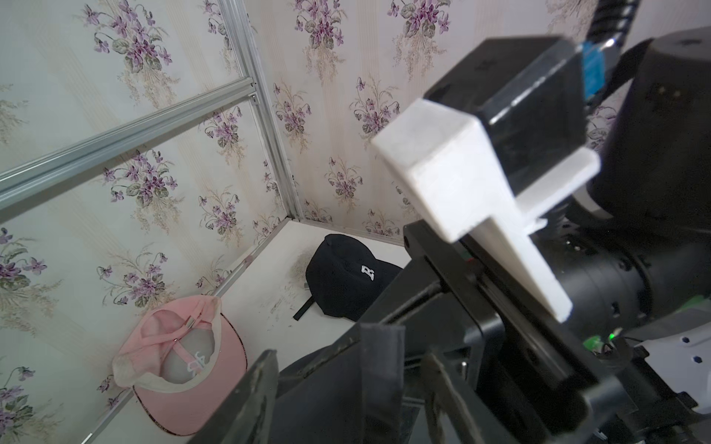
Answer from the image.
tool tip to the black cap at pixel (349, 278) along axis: 34.4 cm
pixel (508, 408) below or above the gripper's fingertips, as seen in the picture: below
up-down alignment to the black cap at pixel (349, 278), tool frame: down: 24.6 cm
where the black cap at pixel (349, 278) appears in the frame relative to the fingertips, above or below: above
